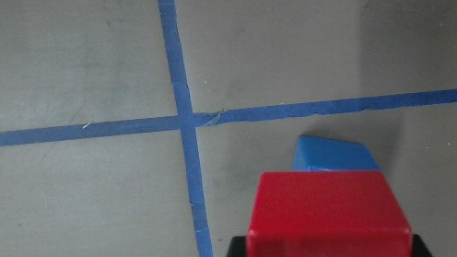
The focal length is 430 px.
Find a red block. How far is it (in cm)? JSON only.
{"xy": [329, 238], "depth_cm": 12.7}
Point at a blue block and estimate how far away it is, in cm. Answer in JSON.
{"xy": [316, 154], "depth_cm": 26.8}
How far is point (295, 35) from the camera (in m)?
0.275
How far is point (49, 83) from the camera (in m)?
0.271
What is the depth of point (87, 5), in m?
0.258
